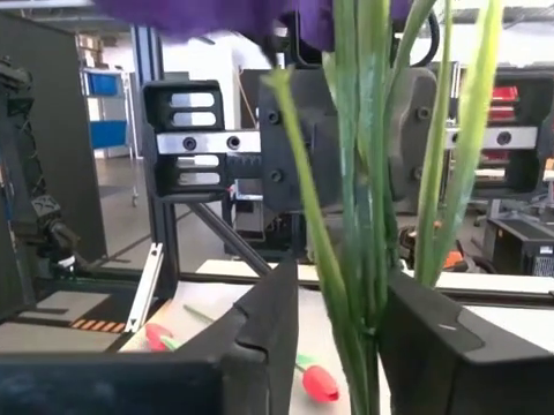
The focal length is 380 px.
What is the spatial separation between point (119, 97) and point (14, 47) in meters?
1.712

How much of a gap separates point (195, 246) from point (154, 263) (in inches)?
105.01

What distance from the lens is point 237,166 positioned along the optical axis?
7.33 inches

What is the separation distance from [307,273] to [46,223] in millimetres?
483

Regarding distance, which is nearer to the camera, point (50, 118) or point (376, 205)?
point (376, 205)

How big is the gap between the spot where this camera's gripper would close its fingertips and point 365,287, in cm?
1.5

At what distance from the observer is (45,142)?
2441 mm

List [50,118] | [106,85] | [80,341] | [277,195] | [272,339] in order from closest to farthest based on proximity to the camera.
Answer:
1. [272,339]
2. [277,195]
3. [80,341]
4. [50,118]
5. [106,85]

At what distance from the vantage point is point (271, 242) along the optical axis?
2.909 metres

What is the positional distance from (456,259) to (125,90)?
3551mm

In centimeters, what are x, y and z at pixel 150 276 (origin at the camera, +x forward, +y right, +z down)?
(64.5, -21.3, 11.7)

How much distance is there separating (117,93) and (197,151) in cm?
414.3

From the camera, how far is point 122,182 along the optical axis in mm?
4198

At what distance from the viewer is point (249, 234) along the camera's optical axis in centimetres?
288.2

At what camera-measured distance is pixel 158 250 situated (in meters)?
0.657

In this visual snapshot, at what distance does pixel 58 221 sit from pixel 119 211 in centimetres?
352.0

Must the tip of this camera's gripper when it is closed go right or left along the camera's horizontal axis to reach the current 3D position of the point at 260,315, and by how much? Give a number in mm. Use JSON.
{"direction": "left", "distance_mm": 21}

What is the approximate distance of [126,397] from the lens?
0.037m

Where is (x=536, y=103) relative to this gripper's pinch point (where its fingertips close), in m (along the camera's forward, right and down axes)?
(0.053, 0.100, -0.067)

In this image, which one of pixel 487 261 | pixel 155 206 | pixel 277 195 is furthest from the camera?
pixel 487 261

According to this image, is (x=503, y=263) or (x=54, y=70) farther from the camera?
(x=54, y=70)

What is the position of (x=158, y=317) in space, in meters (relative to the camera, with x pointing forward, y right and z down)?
(0.619, -0.192, 0.180)

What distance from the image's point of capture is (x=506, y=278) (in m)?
0.719

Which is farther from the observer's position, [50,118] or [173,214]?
[50,118]

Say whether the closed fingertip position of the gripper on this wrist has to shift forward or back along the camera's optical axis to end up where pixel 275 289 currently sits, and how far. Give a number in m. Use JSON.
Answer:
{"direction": "back", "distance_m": 0.026}

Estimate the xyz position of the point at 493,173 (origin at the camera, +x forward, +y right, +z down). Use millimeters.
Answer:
(180, 109, -17)

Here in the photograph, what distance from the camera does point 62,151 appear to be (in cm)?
259.8
